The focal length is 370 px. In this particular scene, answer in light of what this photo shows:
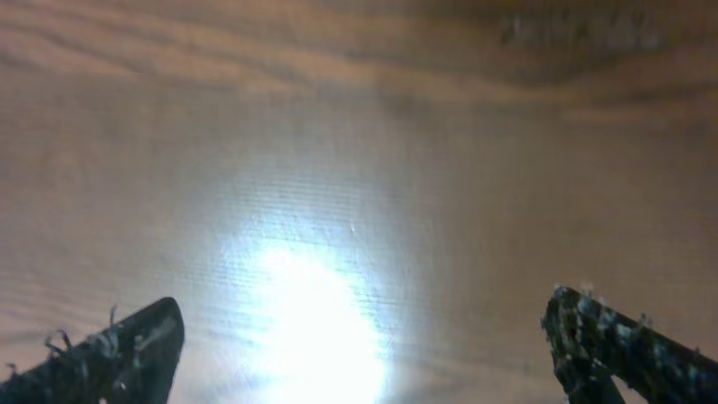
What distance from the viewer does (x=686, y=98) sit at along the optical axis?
19.4 centimetres

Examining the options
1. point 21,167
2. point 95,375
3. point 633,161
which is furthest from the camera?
point 21,167

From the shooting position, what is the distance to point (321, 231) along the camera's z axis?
229 millimetres

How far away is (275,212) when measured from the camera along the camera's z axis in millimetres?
229

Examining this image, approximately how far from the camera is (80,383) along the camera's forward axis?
0.202 feet

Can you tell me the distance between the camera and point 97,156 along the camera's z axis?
232 millimetres

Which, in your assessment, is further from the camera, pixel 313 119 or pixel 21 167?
pixel 21 167

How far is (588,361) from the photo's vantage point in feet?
0.259

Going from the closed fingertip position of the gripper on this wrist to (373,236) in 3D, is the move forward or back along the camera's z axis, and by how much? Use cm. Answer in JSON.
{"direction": "forward", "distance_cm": 13.2}

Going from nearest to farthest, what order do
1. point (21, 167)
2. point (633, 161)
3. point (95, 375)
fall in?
point (95, 375) → point (633, 161) → point (21, 167)

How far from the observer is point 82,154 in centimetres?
23.2

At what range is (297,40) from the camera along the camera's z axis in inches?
8.10

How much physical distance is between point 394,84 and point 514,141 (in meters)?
0.076

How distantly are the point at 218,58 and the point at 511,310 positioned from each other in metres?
0.235

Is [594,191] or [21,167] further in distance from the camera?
[21,167]

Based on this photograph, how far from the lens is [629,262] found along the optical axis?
0.215 metres

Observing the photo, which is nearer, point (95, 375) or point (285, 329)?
point (95, 375)

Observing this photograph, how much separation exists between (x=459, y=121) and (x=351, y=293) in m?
0.125

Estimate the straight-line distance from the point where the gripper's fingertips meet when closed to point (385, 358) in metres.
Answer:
0.166

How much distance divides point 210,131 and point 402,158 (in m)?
0.118

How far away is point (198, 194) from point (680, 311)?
0.305 m

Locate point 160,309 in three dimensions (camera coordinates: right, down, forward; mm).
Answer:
(-47, 26, 86)

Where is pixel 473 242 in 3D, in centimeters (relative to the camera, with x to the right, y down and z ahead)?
(7.2, 2.6, 22.1)

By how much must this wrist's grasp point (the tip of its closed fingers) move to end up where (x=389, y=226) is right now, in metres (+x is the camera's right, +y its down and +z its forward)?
(0.021, -0.019, 0.129)

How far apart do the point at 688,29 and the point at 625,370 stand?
0.683ft

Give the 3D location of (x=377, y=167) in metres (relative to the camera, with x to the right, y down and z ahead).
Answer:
(0.013, -0.019, 0.217)

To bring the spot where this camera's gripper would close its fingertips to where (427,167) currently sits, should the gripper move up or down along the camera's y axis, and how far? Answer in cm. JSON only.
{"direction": "up", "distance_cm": 5.4}
